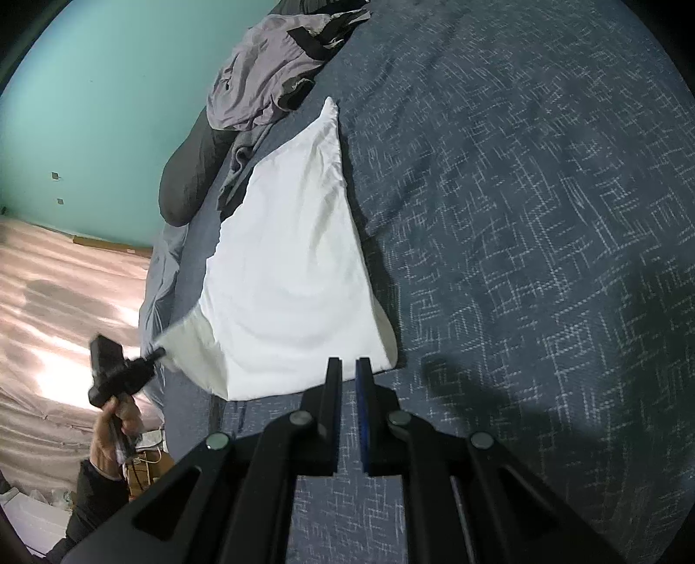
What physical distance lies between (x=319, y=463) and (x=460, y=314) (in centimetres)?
10.5

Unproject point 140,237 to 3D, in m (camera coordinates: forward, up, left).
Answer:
(1.558, 0.474, 1.584)

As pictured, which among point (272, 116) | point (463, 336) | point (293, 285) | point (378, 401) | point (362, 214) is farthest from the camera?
point (272, 116)

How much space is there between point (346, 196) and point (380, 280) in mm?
97

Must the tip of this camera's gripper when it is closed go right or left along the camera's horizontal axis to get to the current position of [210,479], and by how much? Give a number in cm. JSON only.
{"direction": "left", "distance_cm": 3.5}

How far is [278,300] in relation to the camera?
28.8cm

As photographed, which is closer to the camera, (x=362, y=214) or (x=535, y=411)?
(x=535, y=411)

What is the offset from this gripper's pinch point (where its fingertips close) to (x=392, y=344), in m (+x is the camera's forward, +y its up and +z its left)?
(0.035, 0.008, -0.028)

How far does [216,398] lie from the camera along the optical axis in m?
0.416

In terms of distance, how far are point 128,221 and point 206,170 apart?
1120mm

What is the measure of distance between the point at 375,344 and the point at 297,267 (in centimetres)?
13.5

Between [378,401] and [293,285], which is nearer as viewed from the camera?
[378,401]

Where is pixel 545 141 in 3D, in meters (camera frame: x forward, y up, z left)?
(0.098, 0.088, -0.111)

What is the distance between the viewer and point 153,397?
34.96 inches

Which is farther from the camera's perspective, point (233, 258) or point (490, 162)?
point (233, 258)

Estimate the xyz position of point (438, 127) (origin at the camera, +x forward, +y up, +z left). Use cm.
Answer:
(16.3, 13.0, -6.9)

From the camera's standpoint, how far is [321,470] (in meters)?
0.065

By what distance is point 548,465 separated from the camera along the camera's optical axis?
2.79 inches

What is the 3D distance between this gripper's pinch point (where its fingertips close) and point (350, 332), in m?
0.062

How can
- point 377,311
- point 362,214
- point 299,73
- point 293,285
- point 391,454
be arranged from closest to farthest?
1. point 391,454
2. point 377,311
3. point 362,214
4. point 293,285
5. point 299,73

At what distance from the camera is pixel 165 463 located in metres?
1.165

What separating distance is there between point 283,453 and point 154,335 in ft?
4.087

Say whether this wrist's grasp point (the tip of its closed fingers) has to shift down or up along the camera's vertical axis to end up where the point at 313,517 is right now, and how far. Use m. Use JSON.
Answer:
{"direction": "down", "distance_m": 0.149}

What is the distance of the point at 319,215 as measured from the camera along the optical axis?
0.248 metres

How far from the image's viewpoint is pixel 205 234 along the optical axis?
772 millimetres

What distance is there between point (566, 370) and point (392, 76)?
30.8cm

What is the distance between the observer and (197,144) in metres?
0.788
